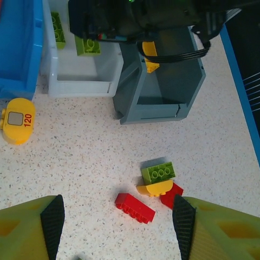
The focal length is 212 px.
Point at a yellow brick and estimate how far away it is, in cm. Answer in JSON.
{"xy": [149, 49], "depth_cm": 48.1}
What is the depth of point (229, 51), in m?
0.718
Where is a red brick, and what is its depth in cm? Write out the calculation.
Pixel: (134, 208)
Endpoints: (117, 196), (152, 220)
Size in the image = √((152 - 117)² + (220 - 196)²) = 42 px
Actual size ≈ 7.0 cm
Distance = focal length × actual size / size in the image = 212 × 7.0 / 42 = 35.3 cm
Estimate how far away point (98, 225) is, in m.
0.338
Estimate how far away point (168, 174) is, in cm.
41.4
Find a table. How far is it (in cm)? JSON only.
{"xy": [94, 162], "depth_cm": 36.4}
